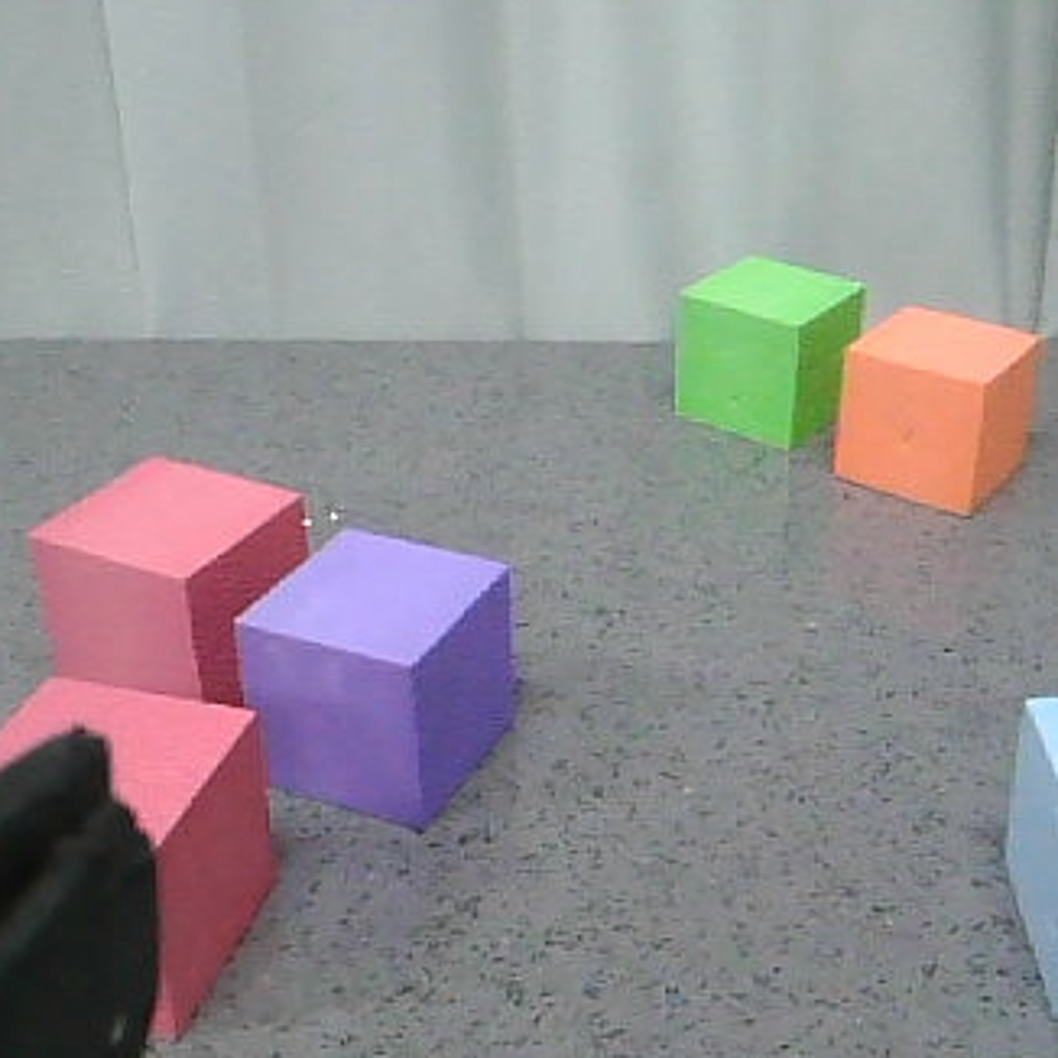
How wide does the hand have to open to take the purple cube at column 378, row 650? Use a full sentence.
The span of the purple cube at column 378, row 650 from edge to edge is 89 millimeters.

